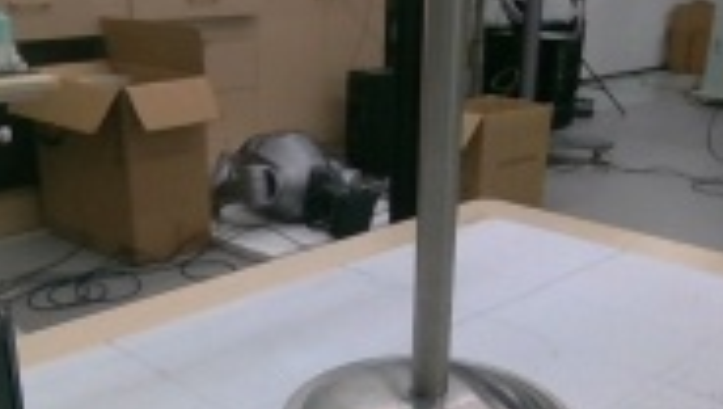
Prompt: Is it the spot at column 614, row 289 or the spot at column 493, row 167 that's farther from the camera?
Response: The spot at column 493, row 167.

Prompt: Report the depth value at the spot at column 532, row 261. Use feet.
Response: 2.2 feet.

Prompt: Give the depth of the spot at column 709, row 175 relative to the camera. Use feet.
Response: 12.0 feet.

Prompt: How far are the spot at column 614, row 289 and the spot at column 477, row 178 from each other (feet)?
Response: 7.1 feet.

